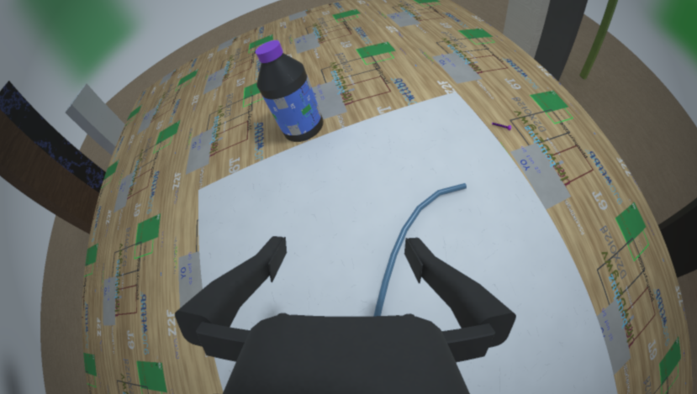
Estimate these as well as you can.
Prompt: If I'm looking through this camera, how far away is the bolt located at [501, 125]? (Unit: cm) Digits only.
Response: 30.0

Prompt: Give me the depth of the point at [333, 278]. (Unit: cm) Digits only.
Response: 25.5

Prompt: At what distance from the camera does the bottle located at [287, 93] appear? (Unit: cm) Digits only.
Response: 27.6

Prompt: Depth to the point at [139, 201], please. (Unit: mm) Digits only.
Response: 374

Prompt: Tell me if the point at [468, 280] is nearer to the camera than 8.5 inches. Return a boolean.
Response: True

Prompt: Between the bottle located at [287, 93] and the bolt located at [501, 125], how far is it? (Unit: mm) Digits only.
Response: 286

